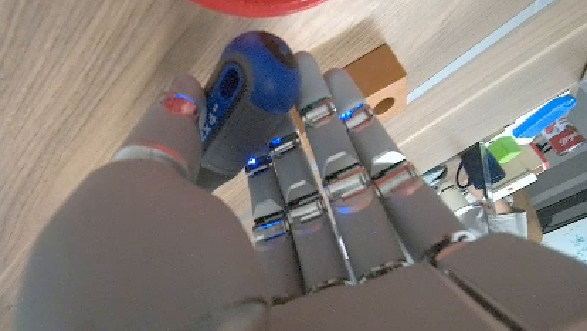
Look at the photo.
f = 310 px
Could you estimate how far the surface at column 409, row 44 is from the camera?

Around 318mm

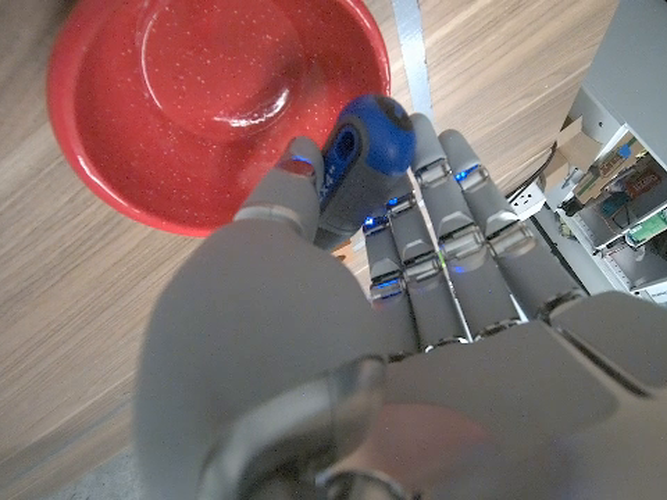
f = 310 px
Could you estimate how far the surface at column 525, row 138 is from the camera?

Around 428mm

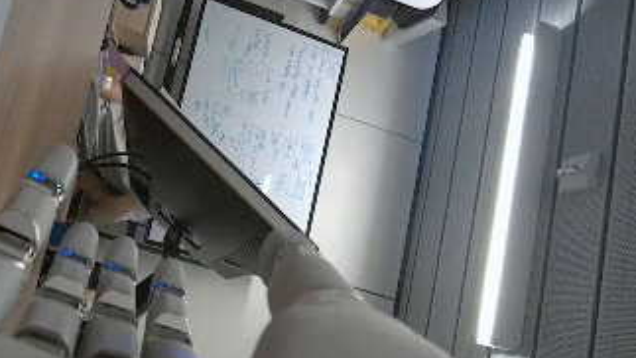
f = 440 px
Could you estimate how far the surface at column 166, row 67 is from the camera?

Around 2121mm

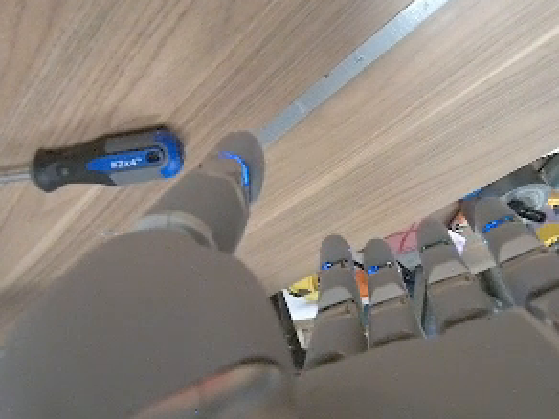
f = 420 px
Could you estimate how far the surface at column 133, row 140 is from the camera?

Around 314mm

